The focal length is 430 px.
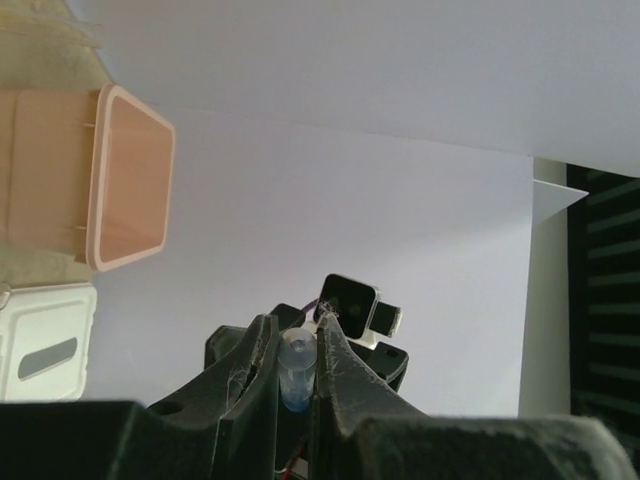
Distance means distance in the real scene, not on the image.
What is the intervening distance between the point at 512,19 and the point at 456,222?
1.631 ft

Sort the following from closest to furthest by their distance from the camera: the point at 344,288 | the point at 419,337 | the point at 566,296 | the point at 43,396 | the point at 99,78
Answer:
the point at 344,288, the point at 43,396, the point at 99,78, the point at 419,337, the point at 566,296

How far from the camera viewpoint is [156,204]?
2.402 ft

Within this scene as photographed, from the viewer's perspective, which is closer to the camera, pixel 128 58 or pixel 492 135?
pixel 128 58

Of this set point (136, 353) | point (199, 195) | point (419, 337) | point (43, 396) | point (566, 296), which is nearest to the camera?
point (43, 396)

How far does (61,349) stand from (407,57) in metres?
0.73

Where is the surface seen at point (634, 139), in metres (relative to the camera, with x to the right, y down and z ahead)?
(0.666, -0.213, 0.899)

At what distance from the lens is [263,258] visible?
0.88 metres

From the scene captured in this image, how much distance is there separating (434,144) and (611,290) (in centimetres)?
197.2

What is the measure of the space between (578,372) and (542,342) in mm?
249

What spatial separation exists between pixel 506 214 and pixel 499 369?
0.37 m

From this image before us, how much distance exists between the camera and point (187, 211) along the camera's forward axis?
0.89 metres

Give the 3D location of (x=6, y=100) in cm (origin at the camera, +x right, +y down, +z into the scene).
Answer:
(-34.2, -15.2, 46.6)

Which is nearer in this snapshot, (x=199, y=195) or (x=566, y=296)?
(x=199, y=195)

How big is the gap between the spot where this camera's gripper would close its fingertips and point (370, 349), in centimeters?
15.8

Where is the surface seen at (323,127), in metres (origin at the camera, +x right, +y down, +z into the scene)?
(0.008, -0.253, 0.971)

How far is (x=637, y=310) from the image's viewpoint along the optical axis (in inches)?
85.57

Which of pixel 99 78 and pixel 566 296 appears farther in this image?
pixel 566 296

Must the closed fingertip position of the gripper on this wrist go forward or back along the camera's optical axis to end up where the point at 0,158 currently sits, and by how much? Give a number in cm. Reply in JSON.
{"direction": "forward", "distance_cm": 32.2}

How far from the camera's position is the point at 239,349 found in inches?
3.93

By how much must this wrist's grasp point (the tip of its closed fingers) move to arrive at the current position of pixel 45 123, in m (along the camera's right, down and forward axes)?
(-0.289, -0.152, 0.313)

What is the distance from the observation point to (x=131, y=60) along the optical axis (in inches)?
30.62

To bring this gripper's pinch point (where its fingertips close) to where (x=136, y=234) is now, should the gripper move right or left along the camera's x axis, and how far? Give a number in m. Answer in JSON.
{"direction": "left", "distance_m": 0.302}

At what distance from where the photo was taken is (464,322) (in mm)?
987

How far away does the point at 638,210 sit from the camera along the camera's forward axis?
229.1 cm

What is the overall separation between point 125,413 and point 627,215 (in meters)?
2.89

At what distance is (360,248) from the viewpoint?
3.190 feet
